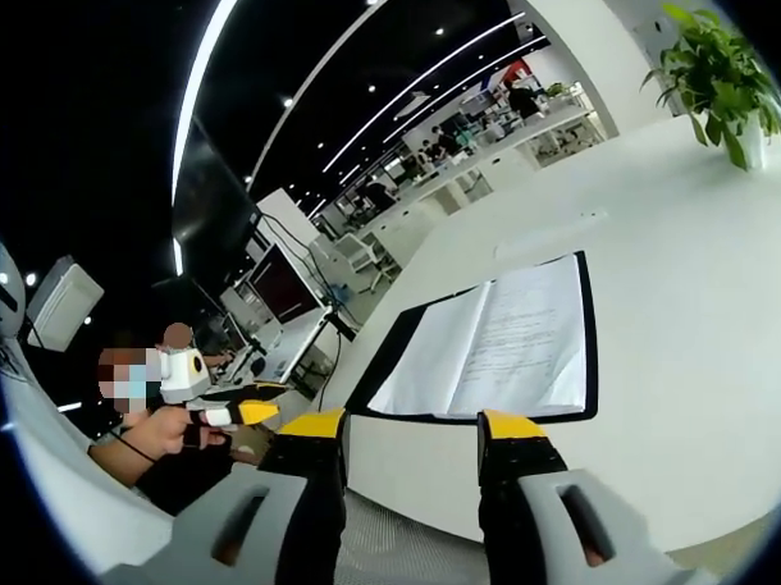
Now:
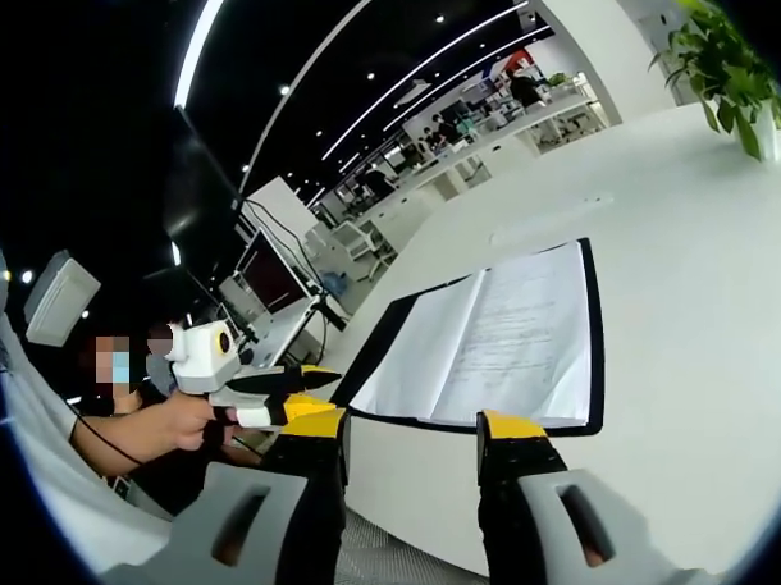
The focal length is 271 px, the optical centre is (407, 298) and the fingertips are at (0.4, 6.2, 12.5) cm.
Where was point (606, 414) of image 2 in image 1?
[600, 402]
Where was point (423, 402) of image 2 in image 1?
[438, 400]
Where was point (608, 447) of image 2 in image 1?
[603, 429]
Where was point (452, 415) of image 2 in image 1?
[467, 410]
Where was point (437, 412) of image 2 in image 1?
[452, 408]
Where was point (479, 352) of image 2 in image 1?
[489, 354]
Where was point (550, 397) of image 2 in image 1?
[552, 388]
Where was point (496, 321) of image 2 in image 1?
[502, 327]
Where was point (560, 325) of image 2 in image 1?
[560, 329]
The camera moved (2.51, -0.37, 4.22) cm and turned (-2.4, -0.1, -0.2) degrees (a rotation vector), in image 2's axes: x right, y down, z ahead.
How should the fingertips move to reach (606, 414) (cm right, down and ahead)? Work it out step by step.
In image 1: (600, 402)
Lens distortion: too large to triangulate
Depth by eye ≈ 17.6 cm
Right of the camera ≈ 17.6 cm
Down from the camera ≈ 10.3 cm
From the fingertips = (right, down, depth) - fingertips = (17.6, 10.3, 17.6) - (0.4, 6.2, 12.5) = (17.2, 4.1, 5.1) cm
Between the fingers? no
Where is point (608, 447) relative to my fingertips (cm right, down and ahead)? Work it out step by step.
In image 1: (603, 429)
Lens distortion: too large to triangulate
Depth by eye ≈ 15.2 cm
Right of the camera ≈ 16.7 cm
Down from the camera ≈ 12.4 cm
From the fingertips = (right, down, depth) - fingertips = (16.7, 12.4, 15.2) - (0.4, 6.2, 12.5) = (16.3, 6.2, 2.7) cm
Between the fingers? no
